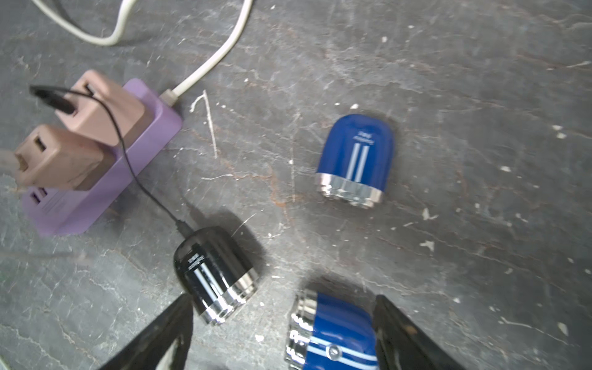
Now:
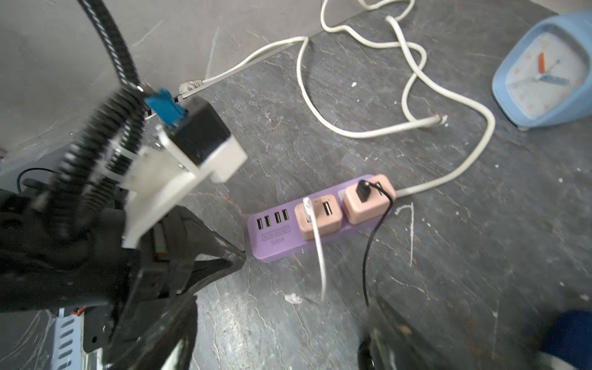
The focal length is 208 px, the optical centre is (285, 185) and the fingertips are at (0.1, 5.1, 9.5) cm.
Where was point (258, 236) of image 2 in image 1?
[39, 211]
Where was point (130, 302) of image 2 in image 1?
out of view
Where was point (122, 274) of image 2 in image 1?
out of view
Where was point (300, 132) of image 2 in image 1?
[67, 64]
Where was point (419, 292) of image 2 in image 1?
[228, 178]
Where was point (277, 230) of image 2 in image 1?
[56, 196]
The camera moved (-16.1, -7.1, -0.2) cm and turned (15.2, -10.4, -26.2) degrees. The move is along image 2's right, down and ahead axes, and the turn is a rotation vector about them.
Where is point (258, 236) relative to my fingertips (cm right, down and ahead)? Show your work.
Match in image 1: (39, 211)
Lens distortion: small
With the camera's turn undone = (39, 211) rotated by (-15.2, 10.4, 26.2) degrees = (113, 170)
Parallax in x = 113 − 258 = -145 px
Pixels from centre = 113 − 285 = -172 px
Depth = (focal length × move right − pixels from centre × move ahead) / parallax = (208 × (-16.1) − (-172) × (-0.2)) / (-145) = (-3348.8 − 34.4) / (-145) = -3383.2 / (-145) = 23.3 cm
Right of the camera ≈ -3.0 cm
Down from the camera ≈ 5.3 cm
From the fingertips = (right, down, depth) − fingertips = (-3.0, 5.3, 23.3) − (0.1, 5.1, 9.5) = (-3.1, 0.2, 13.8) cm
Between the fingers? no
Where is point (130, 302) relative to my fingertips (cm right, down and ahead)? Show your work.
Match in image 1: out of view, so can't triangulate
Depth by eye ≈ 11.3 cm
Right of the camera ≈ -8.4 cm
Down from the camera ≈ 6.0 cm
From the fingertips = (right, down, depth) − fingertips = (-8.4, 6.0, 11.3) − (0.1, 5.1, 9.5) = (-8.5, 0.9, 1.8) cm
Between the fingers? no
